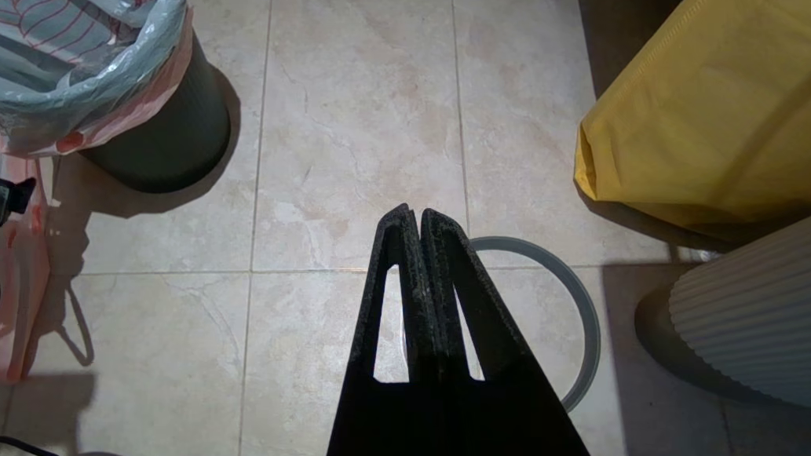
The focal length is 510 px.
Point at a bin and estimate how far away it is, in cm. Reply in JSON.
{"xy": [159, 136], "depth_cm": 61.4}
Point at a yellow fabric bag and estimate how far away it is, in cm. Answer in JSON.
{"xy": [726, 102], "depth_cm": 48.8}
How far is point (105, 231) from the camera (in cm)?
72.2
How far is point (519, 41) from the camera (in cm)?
80.3
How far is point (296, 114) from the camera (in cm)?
76.9
